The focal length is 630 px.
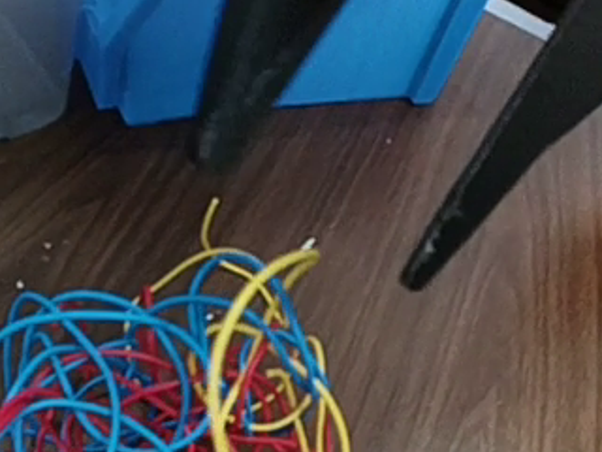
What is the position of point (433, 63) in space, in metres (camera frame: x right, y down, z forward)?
(0.078, -0.097, 0.361)

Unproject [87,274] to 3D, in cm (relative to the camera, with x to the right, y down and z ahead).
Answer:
(-8.4, 1.8, 23.9)

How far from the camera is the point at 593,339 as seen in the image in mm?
289

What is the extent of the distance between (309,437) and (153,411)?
56mm

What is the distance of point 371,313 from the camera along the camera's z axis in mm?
264

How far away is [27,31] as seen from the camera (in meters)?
0.235

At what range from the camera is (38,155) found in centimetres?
27.5

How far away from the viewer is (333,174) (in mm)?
319

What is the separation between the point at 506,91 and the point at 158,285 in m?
0.309

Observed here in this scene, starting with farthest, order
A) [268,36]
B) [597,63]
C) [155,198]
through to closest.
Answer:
[155,198], [268,36], [597,63]

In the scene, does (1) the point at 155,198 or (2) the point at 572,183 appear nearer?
(1) the point at 155,198

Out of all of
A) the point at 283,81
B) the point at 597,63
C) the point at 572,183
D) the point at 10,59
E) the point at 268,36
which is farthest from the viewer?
the point at 572,183

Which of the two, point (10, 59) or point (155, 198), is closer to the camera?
point (10, 59)

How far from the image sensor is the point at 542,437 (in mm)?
242

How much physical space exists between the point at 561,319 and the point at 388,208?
0.339ft

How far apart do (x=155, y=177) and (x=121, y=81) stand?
0.153 feet

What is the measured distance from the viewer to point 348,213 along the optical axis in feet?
0.993

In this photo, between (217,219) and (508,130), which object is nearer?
(508,130)

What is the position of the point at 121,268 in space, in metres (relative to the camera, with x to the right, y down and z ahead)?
(-0.072, 0.016, 0.246)

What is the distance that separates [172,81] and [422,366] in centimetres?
17.2

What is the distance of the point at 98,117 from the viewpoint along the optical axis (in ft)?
0.992

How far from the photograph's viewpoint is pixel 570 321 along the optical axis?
29.4cm

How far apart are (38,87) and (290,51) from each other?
177 mm
